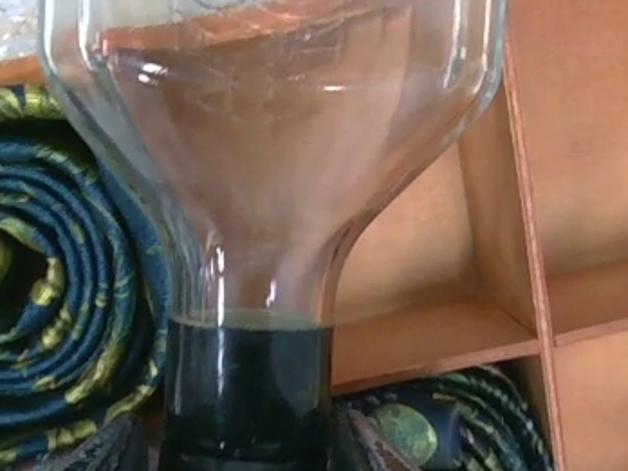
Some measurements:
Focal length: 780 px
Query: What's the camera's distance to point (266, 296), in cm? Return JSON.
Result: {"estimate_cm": 12.5}
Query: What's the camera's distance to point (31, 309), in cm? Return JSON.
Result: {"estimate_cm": 17.7}
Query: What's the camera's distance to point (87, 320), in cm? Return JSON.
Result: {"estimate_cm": 17.6}
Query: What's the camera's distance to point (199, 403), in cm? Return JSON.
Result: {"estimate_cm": 12.5}
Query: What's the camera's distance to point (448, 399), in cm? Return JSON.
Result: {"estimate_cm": 17.8}
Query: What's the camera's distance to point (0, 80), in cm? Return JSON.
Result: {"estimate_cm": 16.3}
